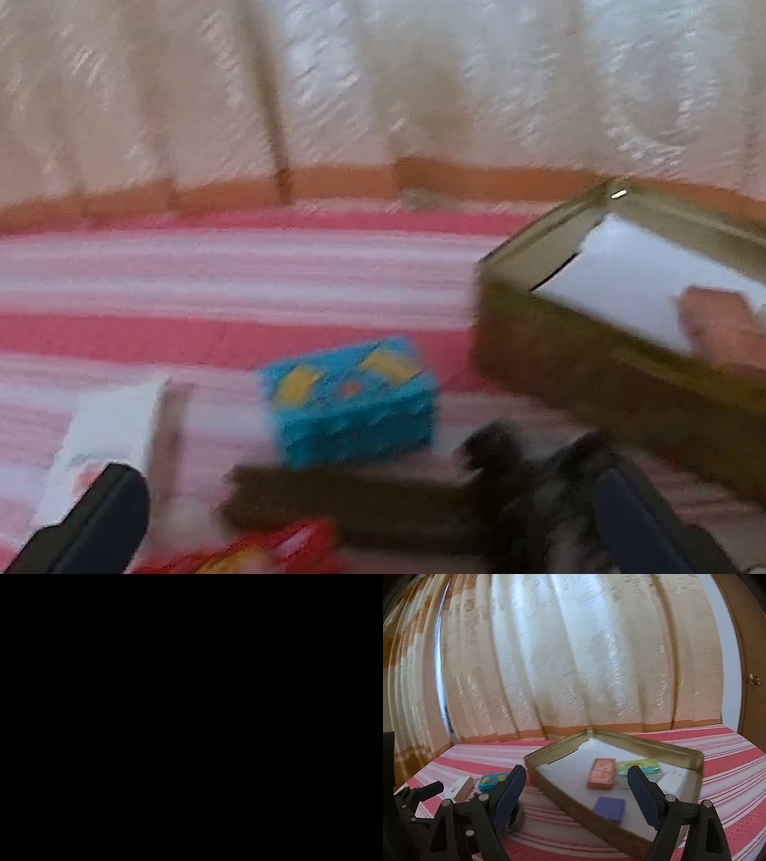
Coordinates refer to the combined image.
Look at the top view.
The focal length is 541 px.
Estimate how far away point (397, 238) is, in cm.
38.9
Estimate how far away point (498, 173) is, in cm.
40.9
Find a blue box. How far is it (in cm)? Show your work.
Location: (348, 402)
Opposite edges: (270, 421), (439, 390)
Apparent size = sqrt((439 - 270)**2 + (421 - 390)**2) = 172 px
Physical size ~ 6.4 cm
Depth = focal length * physical size / apparent size = 541 * 6.4 / 172 = 20.1 cm
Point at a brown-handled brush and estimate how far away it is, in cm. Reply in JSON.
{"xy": [456, 519], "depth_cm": 16.8}
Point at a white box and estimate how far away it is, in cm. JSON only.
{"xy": [112, 449], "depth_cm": 18.2}
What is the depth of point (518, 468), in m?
0.150
